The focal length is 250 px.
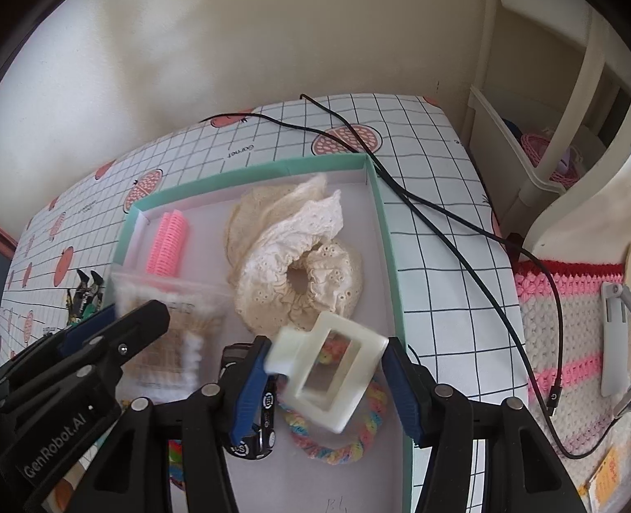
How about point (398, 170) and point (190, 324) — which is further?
point (398, 170)

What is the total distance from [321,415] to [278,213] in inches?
4.13

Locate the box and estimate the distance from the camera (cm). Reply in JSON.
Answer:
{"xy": [366, 231], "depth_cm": 17.7}

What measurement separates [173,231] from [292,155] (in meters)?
0.132

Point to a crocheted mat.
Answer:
(567, 314)

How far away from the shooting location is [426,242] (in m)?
0.171

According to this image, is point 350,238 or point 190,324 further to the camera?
point 350,238

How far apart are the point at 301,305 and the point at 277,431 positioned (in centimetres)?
8.1

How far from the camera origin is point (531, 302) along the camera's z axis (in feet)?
0.452

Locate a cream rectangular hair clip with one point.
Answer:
(332, 372)

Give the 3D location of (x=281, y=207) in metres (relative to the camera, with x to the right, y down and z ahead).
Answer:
(-0.019, -0.028, 0.141)

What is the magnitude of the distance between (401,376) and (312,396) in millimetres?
38

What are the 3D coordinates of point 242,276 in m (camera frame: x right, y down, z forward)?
(-0.038, 0.010, 0.127)

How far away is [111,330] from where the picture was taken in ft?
0.269

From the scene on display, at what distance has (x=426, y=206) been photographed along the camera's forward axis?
0.608 ft

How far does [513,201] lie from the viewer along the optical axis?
225mm

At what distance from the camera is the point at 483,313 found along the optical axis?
14.1cm

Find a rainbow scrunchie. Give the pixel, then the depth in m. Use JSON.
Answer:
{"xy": [361, 433], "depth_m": 0.111}

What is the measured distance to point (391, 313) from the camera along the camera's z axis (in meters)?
0.144

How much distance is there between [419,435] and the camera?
5.7 centimetres

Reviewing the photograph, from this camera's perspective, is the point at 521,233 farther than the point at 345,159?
Yes
